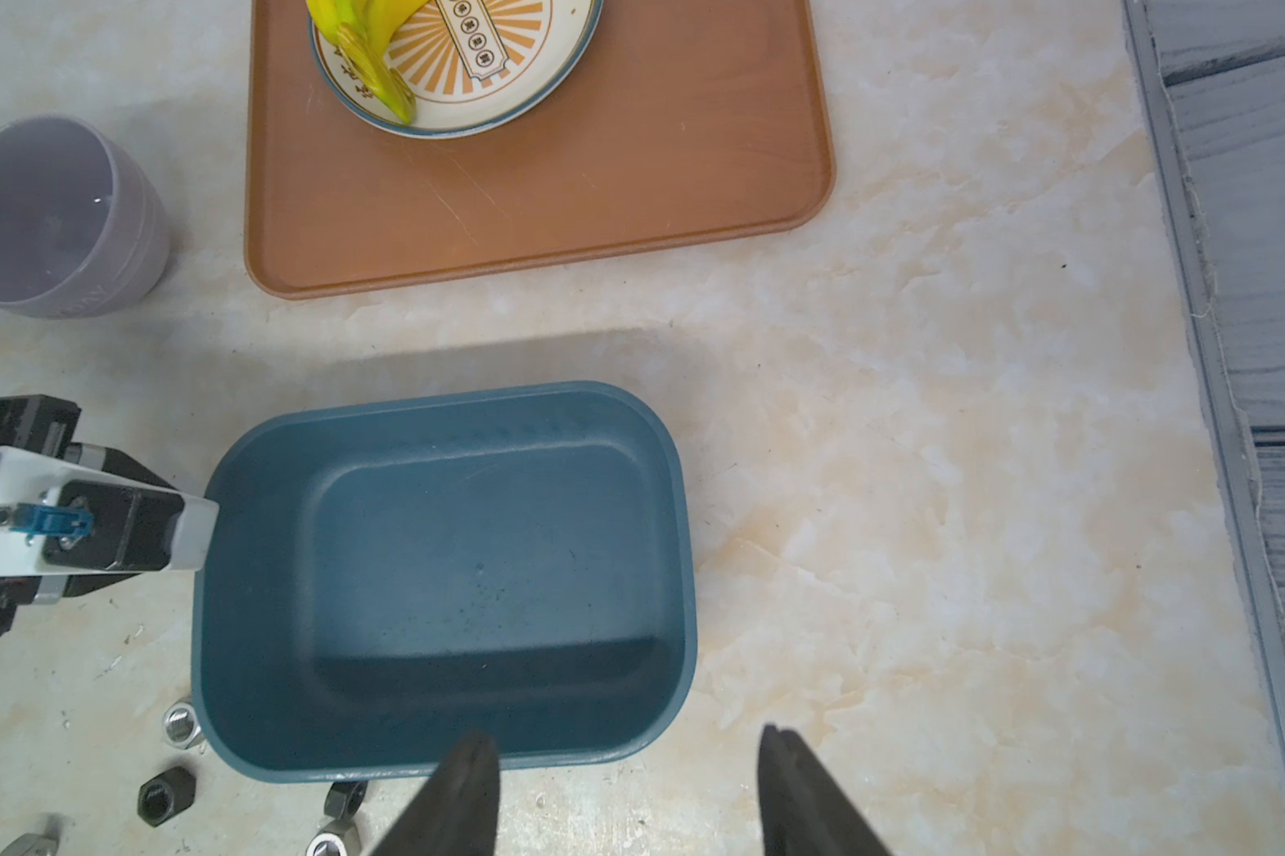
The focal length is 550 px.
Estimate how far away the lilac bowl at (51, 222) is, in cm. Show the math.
Actual size ≈ 11.9 cm
Opposite edges: (28, 119), (78, 317)
Size in the image = √((78 - 28)² + (317 - 119)²) = 204 px
Depth = focal length × actual size / size in the image = 550 × 11.9 / 204 = 32.1 cm
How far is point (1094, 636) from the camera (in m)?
0.29
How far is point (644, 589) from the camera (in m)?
0.31
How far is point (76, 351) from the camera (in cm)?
37.1
